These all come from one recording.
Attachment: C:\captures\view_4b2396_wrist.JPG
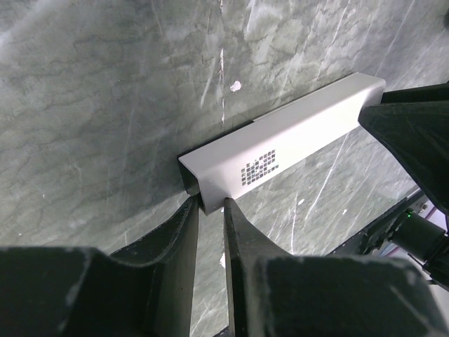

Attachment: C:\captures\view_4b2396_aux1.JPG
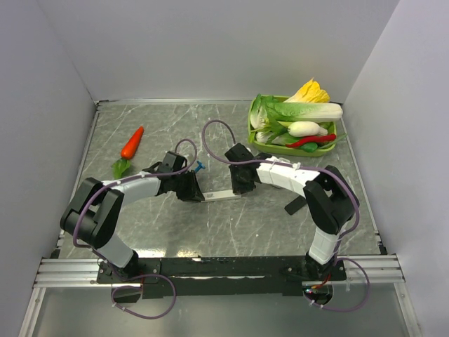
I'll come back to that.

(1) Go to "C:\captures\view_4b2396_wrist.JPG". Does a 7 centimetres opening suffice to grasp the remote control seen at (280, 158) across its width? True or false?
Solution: true
